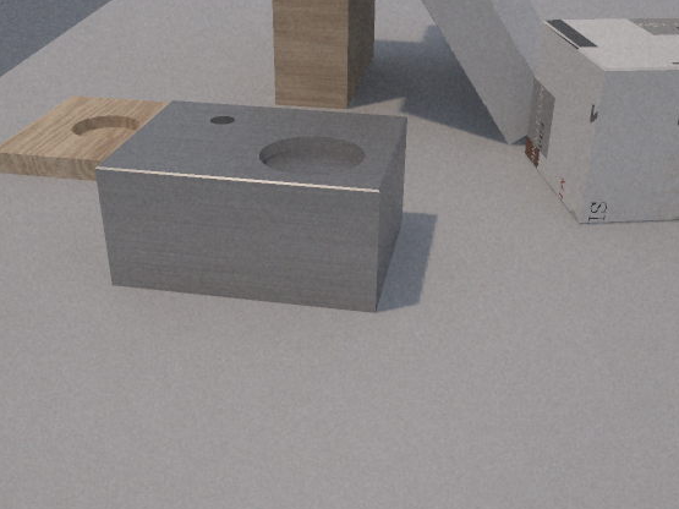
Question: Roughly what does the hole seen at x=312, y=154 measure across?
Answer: 0.031 meters.

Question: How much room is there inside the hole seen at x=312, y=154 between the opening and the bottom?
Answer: 0.004 meters.

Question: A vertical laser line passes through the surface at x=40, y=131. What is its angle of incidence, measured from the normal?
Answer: 0 deg.

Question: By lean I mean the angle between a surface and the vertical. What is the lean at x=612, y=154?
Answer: 0 deg.

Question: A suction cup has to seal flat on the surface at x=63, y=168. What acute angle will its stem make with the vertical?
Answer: 90 deg.

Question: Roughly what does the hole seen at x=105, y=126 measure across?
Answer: 0.027 meters.

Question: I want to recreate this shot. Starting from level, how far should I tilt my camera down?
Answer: 28 deg.

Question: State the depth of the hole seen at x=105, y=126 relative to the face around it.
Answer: 0.005 meters.

